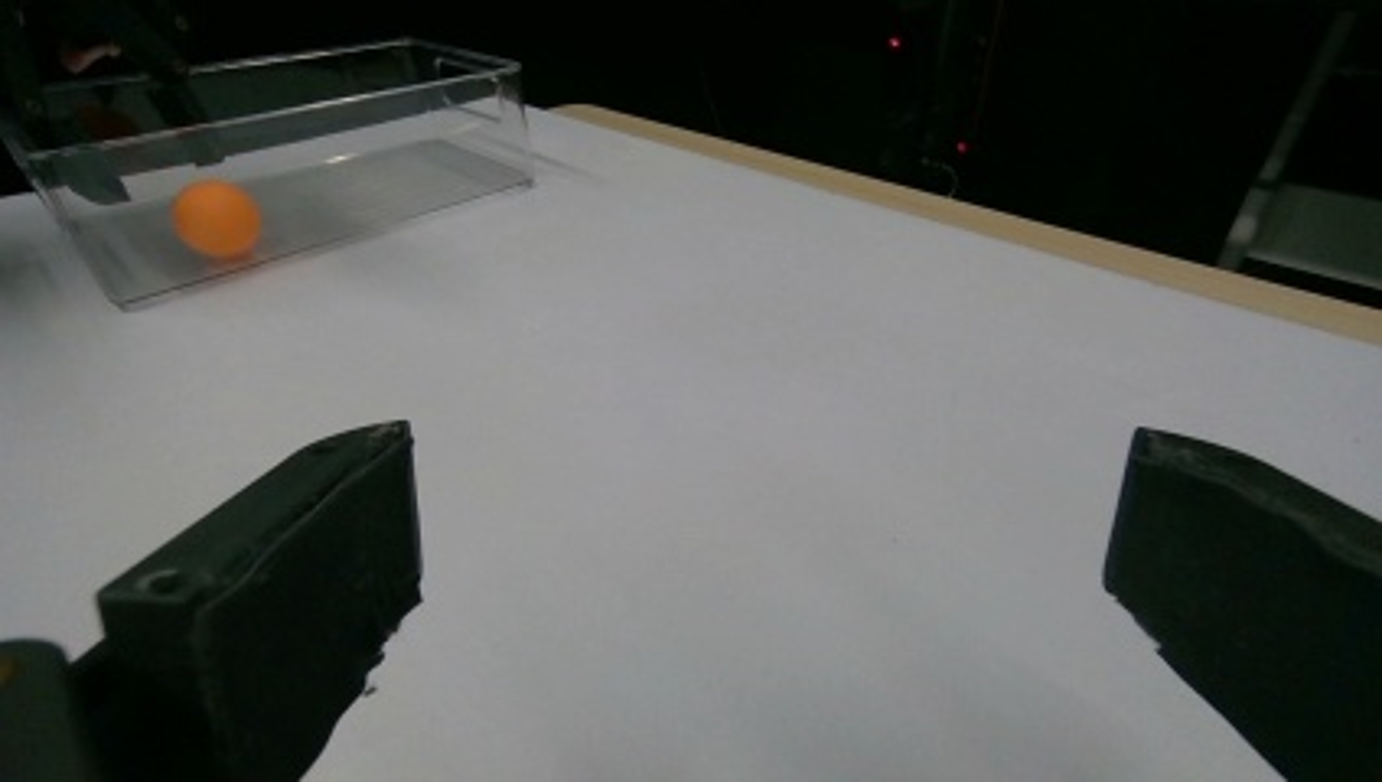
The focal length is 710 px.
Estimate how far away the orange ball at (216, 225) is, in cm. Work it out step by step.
Actual size: about 4.3 cm
Opposite edges: (216, 180), (216, 259)
Size in pixels = 259 - 180 = 79 px
Depth = focal length * actual size / size in pixels = 710 * 4.3 / 79 = 38.6 cm
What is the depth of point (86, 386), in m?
0.304
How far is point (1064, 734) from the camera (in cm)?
17.3
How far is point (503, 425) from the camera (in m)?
0.278
